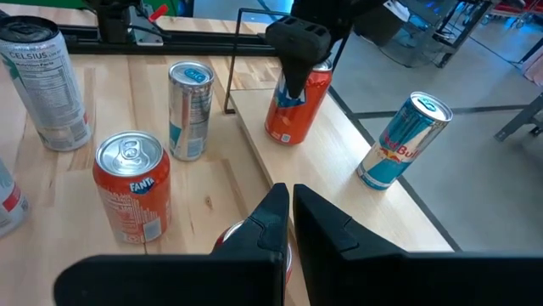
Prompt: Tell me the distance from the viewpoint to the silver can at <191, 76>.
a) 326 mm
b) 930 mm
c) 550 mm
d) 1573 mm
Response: a) 326 mm

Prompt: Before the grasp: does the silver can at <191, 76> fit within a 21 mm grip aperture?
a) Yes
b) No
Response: b) No

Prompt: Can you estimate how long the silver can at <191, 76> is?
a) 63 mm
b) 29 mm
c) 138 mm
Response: c) 138 mm

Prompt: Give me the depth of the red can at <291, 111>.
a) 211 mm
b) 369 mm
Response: b) 369 mm

